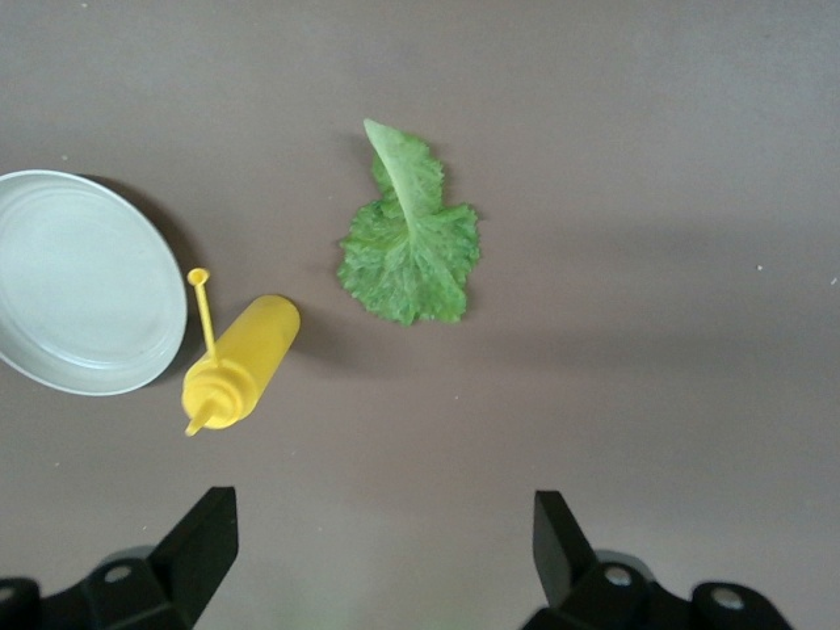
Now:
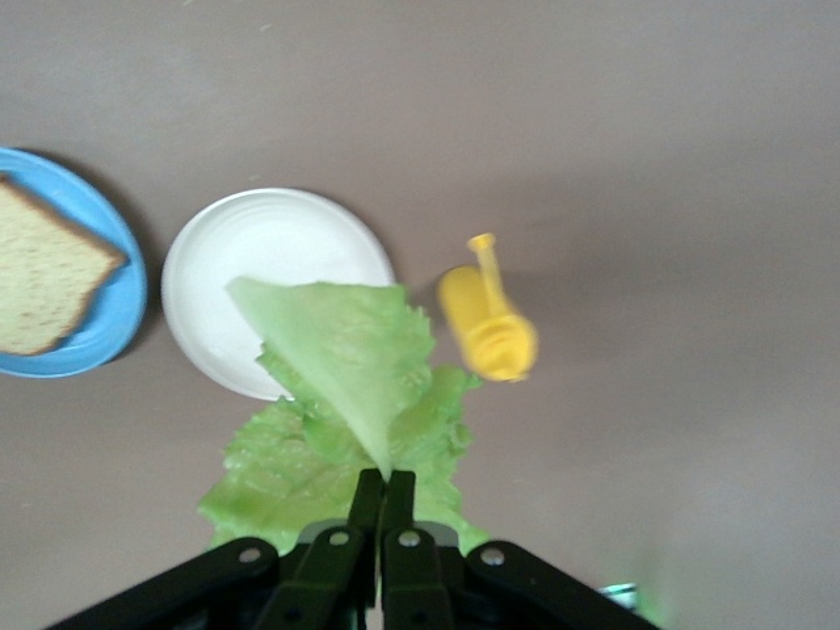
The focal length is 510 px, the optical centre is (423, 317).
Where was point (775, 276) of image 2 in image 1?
[623, 372]
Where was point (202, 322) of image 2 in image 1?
out of view
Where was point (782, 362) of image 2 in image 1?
[625, 465]
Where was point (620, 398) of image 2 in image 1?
[441, 465]
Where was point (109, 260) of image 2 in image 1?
out of view
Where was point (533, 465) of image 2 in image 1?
[343, 514]
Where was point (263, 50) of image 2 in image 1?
[78, 26]
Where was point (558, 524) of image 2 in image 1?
[367, 580]
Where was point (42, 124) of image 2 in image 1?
out of view
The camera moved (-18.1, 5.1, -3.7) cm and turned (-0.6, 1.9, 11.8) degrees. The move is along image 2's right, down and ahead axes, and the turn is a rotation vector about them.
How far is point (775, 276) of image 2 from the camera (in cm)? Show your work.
Match in image 1: (623, 372)
Lens distortion: small
Without the rotation = (623, 372) rotated by (0.6, -1.9, -11.8) degrees = (610, 326)
Disparity in x = 610 − 775 = -165 px
Pixels from centre = 610 − 423 = 187 px
Depth = (focal length × move right − pixels from centre × move ahead) / disparity = (510 × (-18.1) − 187 × (-3.7)) / (-165) = (-9231 − (-691.9)) / (-165) = -8539.1 / (-165) = 51.8 cm
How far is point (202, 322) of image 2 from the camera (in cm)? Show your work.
Match in image 1: out of view, so can't triangulate
Estimated depth ≈ 47.1 cm
